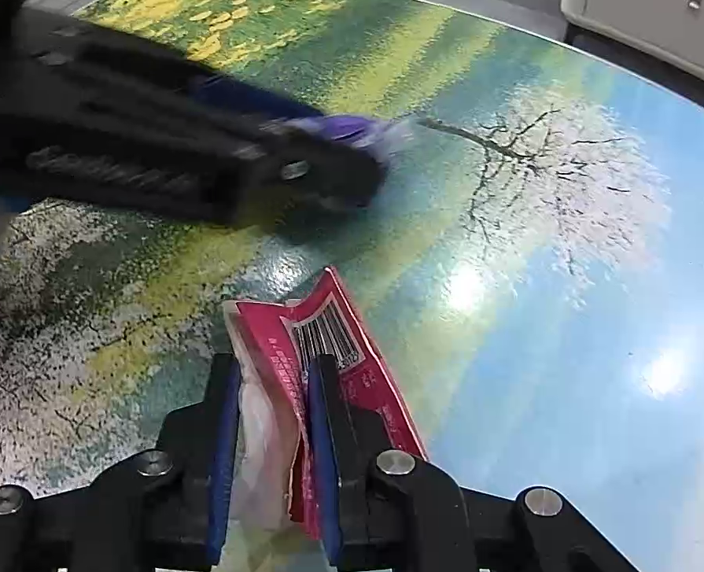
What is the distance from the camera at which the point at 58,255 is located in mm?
170

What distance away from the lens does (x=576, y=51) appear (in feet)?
0.838

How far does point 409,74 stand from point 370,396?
0.609 feet

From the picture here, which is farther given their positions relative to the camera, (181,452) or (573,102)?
(573,102)

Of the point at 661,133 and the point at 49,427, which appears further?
the point at 661,133

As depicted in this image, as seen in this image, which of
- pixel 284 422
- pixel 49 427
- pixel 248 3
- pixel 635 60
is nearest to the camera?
pixel 284 422

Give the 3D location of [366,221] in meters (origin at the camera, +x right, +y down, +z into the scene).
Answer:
(0.005, -0.024, 0.179)

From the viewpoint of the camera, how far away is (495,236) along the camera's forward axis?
0.574ft

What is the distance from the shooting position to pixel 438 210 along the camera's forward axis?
0.182m

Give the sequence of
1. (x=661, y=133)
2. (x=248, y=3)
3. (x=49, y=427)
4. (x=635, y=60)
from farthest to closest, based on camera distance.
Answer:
(x=635, y=60) > (x=248, y=3) > (x=661, y=133) > (x=49, y=427)

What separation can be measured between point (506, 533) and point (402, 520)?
0.018 metres

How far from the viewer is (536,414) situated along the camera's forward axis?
0.137m

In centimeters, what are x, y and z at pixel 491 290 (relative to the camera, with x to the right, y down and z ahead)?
(4.8, 0.2, 16.2)

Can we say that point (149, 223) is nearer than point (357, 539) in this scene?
No

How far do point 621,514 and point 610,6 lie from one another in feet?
4.034

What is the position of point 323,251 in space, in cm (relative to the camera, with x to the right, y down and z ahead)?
(-1.0, -1.2, 17.1)

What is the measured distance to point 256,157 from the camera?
9.8 cm

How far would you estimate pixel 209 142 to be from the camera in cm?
9.4

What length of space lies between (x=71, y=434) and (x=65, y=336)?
3.8 cm

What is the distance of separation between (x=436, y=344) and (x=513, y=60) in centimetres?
18.4

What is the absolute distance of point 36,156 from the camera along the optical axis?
2.98 inches

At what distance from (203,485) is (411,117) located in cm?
18.7

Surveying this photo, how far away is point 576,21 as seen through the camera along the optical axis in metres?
1.012
